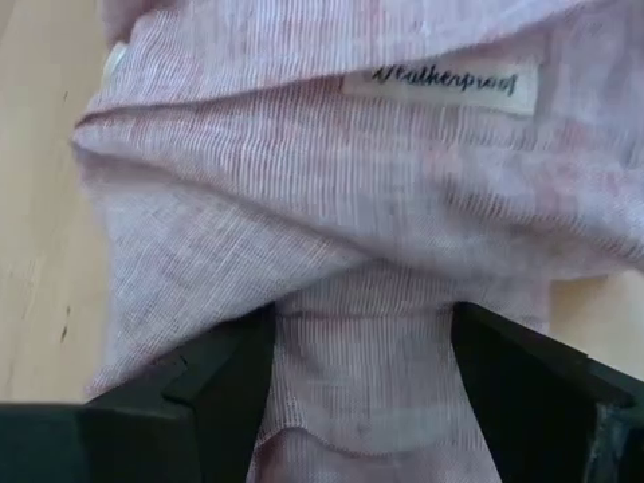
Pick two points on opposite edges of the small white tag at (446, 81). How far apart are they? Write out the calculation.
True size ~ 4.2 cm
Edges: (348, 74), (537, 89)
Size in the image = sqrt((537 - 348)**2 + (89 - 74)**2) = 190 px
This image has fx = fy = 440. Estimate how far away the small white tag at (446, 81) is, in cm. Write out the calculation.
Distance = focal length * true size / size in the image = 440 * 4.2 / 190 = 9.7 cm
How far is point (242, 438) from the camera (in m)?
0.084
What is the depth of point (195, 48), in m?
0.091
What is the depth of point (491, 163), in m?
0.093
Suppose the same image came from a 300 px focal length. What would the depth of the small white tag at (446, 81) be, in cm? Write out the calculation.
Distance = focal length * true size / size in the image = 300 * 4.2 / 190 = 6.6 cm
